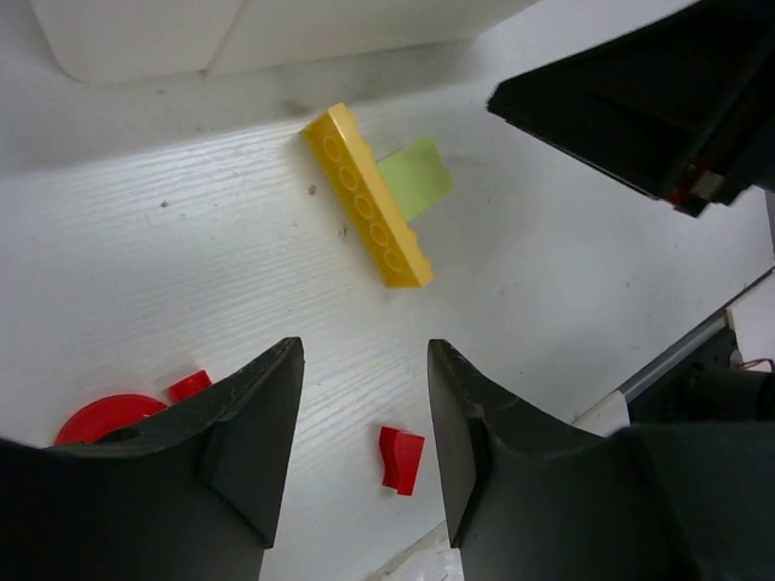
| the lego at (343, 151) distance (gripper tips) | 4 inches |
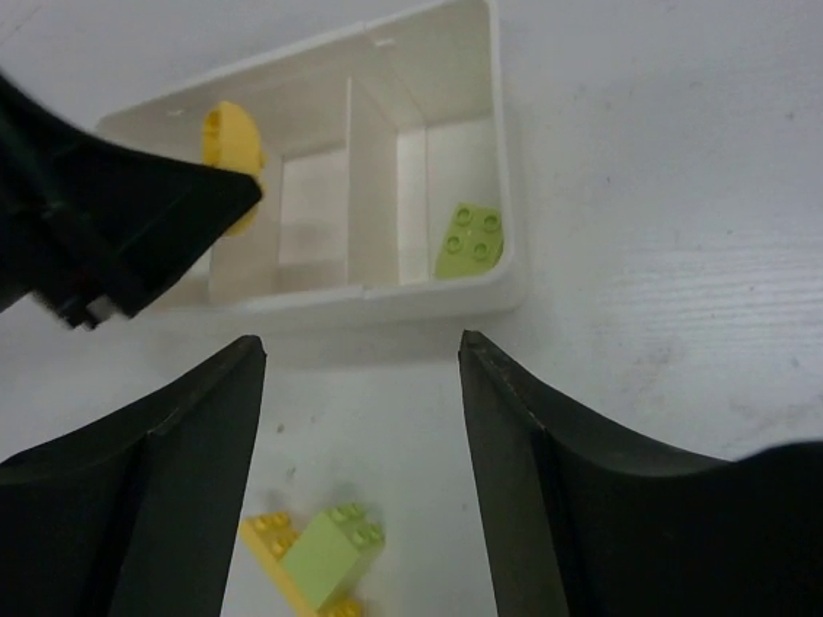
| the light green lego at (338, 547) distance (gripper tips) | 7 inches |
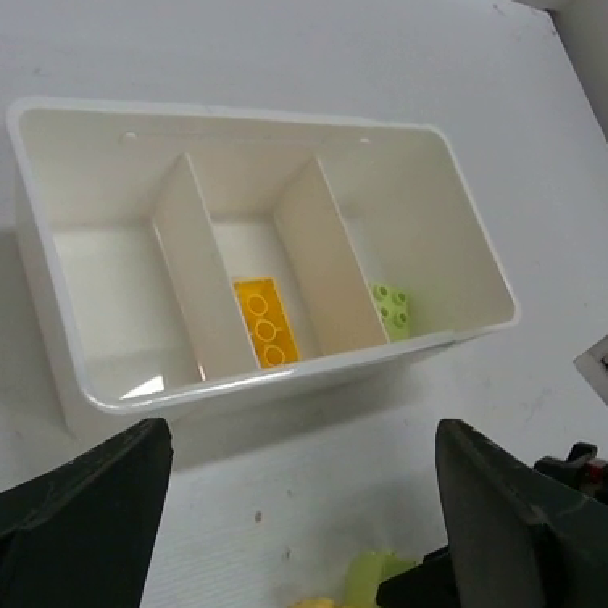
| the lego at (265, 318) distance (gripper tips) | 9 inches |
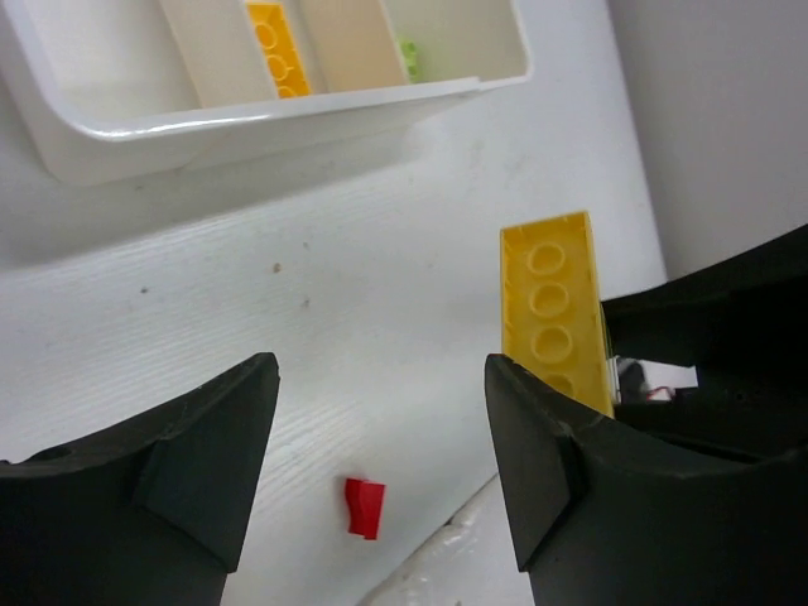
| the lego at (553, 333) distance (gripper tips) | 2 inches |
